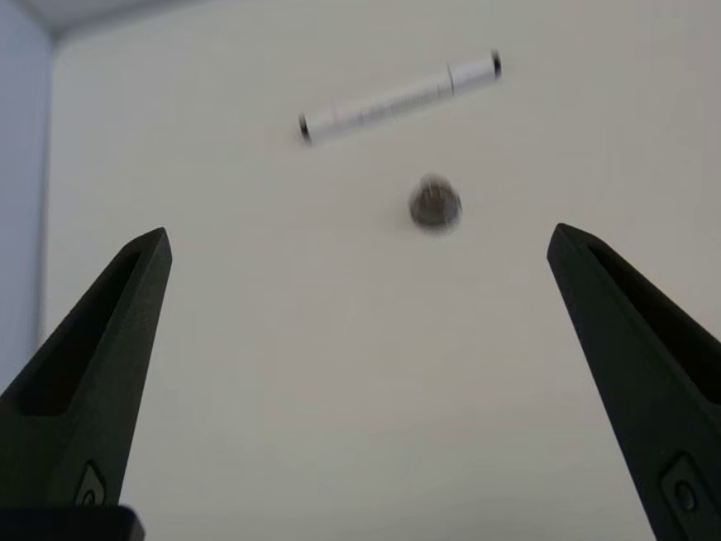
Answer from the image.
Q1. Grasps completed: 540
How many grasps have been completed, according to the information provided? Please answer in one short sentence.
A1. A total of 540 grasps have been completed.

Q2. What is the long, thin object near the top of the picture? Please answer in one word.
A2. Marker

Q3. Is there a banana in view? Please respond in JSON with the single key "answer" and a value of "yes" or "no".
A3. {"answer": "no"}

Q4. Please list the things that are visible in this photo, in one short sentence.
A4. A white marker with dark ends, a small dark round object, a pale surface and two black gripper fingers are visible.

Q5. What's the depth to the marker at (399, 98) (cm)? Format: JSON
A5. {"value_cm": 42.1}

